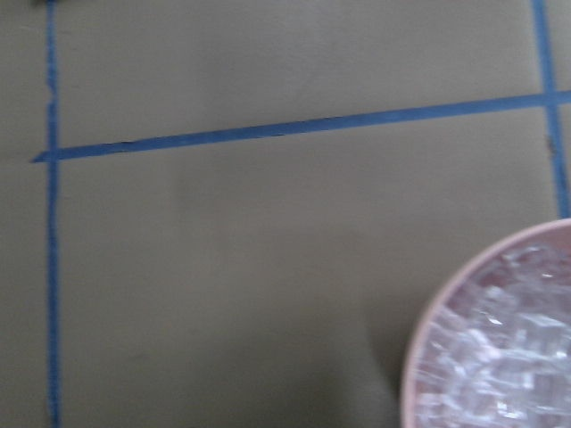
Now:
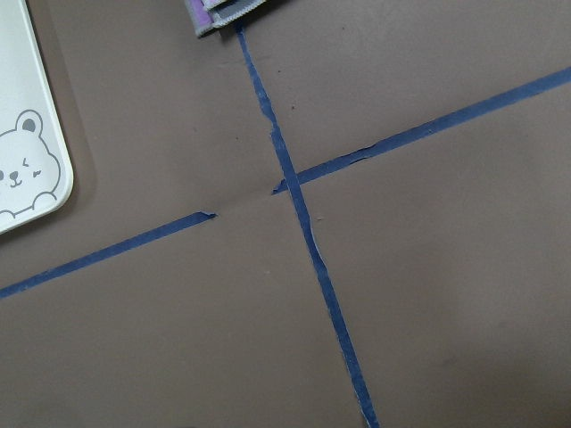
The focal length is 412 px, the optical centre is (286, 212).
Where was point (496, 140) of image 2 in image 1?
[235, 167]
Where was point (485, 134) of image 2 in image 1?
[228, 159]
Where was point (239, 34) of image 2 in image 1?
[49, 4]
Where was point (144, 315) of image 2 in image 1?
out of view
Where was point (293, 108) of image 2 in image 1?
[76, 87]
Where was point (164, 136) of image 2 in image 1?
out of view
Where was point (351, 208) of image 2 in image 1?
[98, 194]
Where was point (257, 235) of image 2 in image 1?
[4, 197]
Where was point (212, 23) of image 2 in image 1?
out of view
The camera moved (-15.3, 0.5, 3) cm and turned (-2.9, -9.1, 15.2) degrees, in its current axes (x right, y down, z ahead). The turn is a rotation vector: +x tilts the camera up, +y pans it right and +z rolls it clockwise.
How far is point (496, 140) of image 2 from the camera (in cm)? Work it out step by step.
In image 1: (235, 167)
Lens distortion: small
Corrected for the turn = (235, 167) rotated by (2.9, 9.1, -15.2) degrees = (287, 153)
Disparity in x = 287 - 496 = -209 px
Pixels from centre = 287 - 286 = 1 px
Depth = (focal length × move right - pixels from centre × move ahead) / disparity = (412 × (-15.3) - 1 × 3) / (-209) = (-6303.6 - 3) / (-209) = -6306.6 / (-209) = 30.2 cm
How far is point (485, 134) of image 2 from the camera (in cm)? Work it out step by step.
In image 1: (228, 159)
Lens distortion: small
Corrected for the turn = (228, 159) rotated by (2.9, 9.1, -15.2) degrees = (278, 147)
Disparity in x = 278 - 485 = -207 px
Pixels from centre = 278 - 286 = -8 px
Depth = (focal length × move right - pixels from centre × move ahead) / disparity = (412 × (-15.3) - (-8) × 3) / (-207) = (-6303.6 - (-24)) / (-207) = -6279.6 / (-207) = 30.3 cm
